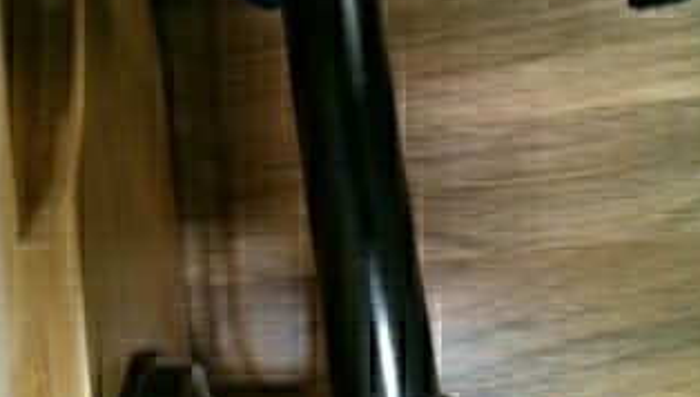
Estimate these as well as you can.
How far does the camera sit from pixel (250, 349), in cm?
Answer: 20.2 cm.
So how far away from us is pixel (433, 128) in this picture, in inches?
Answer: 8.5 in.
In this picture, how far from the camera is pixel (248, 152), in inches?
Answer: 8.3 in.
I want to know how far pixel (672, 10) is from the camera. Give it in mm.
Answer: 224 mm.
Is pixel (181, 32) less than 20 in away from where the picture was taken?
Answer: Yep.
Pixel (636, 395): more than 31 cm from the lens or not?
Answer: Nope.
